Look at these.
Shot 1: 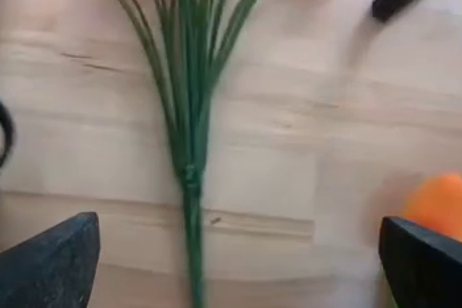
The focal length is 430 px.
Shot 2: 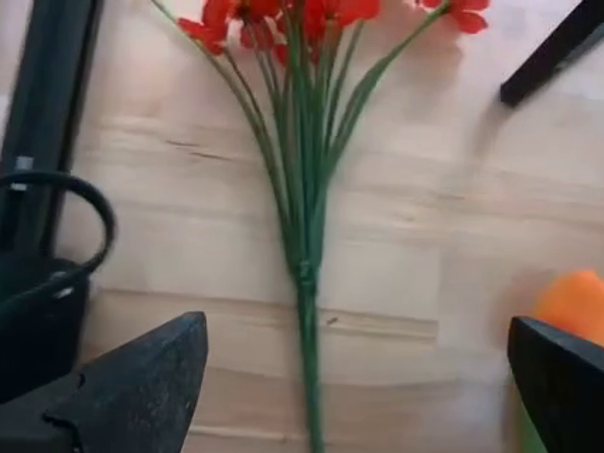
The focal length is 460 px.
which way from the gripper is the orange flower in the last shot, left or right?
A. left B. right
B.
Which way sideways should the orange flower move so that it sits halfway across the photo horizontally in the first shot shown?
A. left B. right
A.
